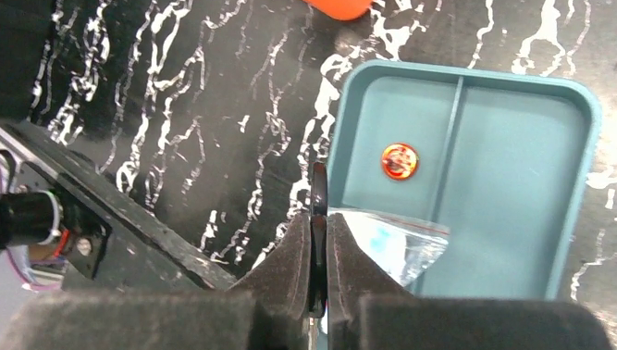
the spot at x=360, y=35 vs the spot at x=22, y=239, which is further away
spot at x=22, y=239

From the camera, how far is the spot at x=90, y=132 (centimeters)? Leave out the unit.
48.0

The spot at x=214, y=105: less than 30 centimetres from camera?
No.

closest to cam between the spot at x=100, y=285 and the spot at x=201, y=17?
spot at x=201, y=17

Does the spot at x=102, y=76 sit beyond the 30 centimetres mark from the camera?
Yes.

